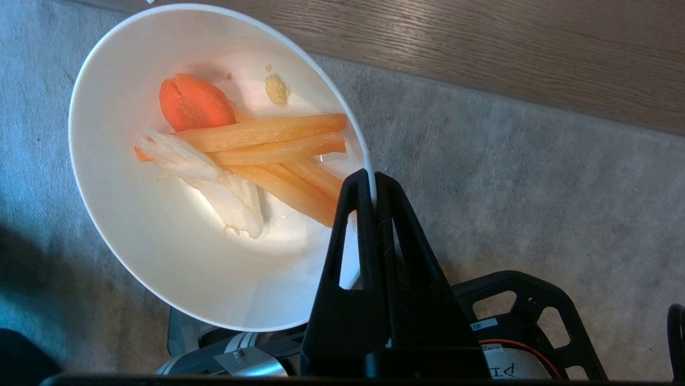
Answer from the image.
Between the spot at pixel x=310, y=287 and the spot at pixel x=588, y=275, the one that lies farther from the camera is the spot at pixel x=588, y=275.
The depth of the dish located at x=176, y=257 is fifteen centimetres.
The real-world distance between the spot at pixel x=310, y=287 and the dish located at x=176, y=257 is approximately six centimetres.
